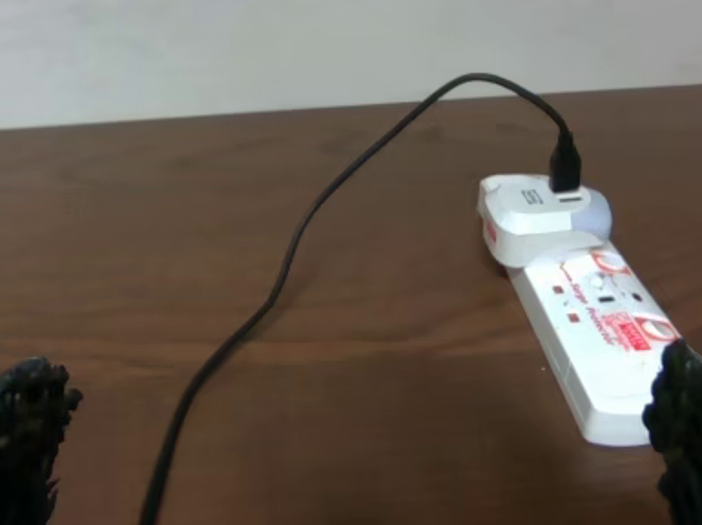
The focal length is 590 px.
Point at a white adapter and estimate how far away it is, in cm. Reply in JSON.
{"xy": [602, 327], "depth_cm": 29.4}
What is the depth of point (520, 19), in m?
0.589
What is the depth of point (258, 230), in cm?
43.8
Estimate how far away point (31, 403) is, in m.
0.089
